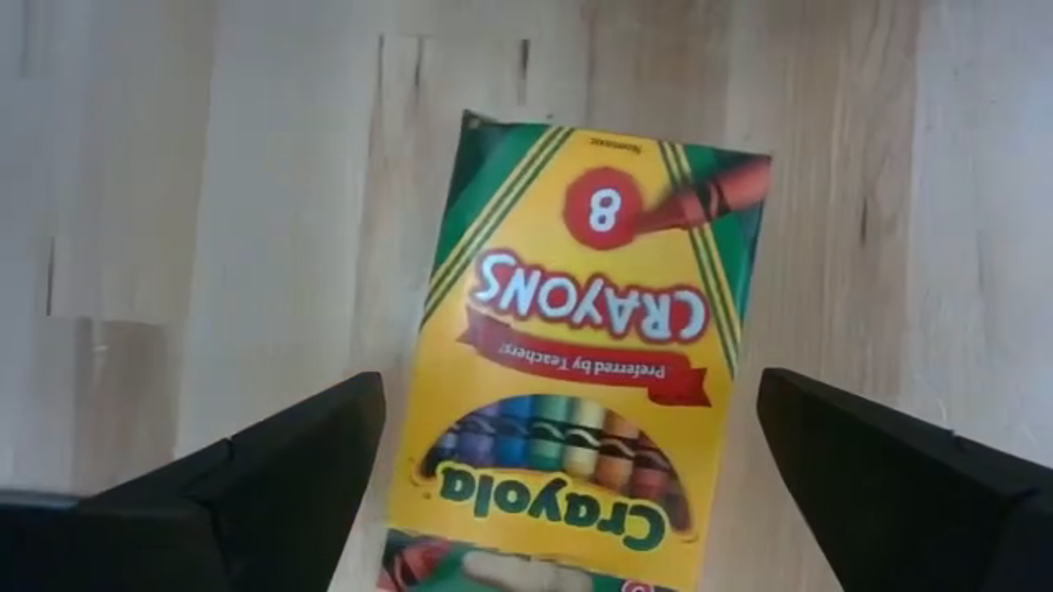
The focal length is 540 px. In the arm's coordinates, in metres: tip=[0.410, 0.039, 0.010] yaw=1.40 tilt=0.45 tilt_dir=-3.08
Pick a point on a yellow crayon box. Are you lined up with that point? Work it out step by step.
Yellow crayon box: at (576, 362)
Spot straight below the gripper: (580, 391)
Offset right in the image ≈ -0.001 m
Offset up in the image ≈ 0.007 m
Image right, in the arm's axes = (cos(yaw), sin(yaw)) = (cos(1.40), sin(1.40)) = (0.170, 0.985)
Image up, in the arm's axes = (-sin(yaw), cos(yaw)) = (-0.985, 0.170)
Move = offset right × image right + offset up × image up = -0.001 × (0.170, 0.985) + 0.007 × (-0.985, 0.170) = (-0.007, 0.000) m
New position = tip + move = (0.410, 0.039) + (-0.007, 0.000) = (0.403, 0.039) m
Length of the move = √((-0.007)² + 0.000²) = 0.007 m
Lined up (within 0.02 m)? 0.007 < 0.02, so yes
